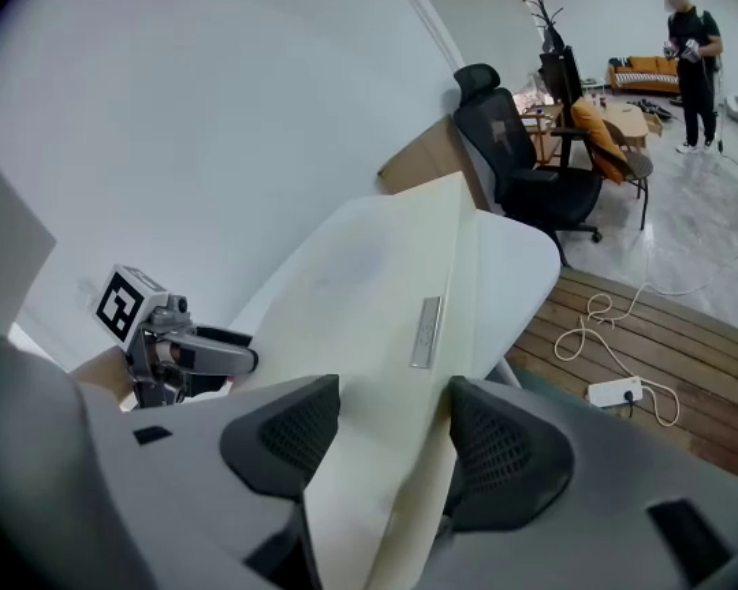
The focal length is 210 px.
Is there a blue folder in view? No
Tell me the distance between the camera and the spot at pixel (340, 310). In cm, please. Digits only. 13.3
